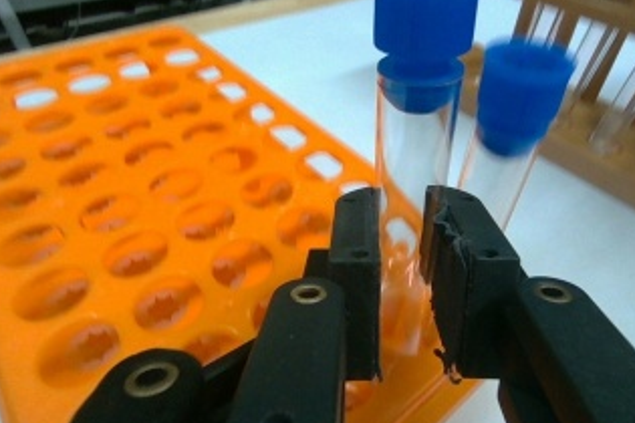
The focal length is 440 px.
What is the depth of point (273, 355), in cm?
5.8
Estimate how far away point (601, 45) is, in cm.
22.9
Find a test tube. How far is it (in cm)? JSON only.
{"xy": [527, 71], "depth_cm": 7.8}
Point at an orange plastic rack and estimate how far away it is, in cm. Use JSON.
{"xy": [142, 184], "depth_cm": 15.1}
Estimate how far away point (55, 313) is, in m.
0.115
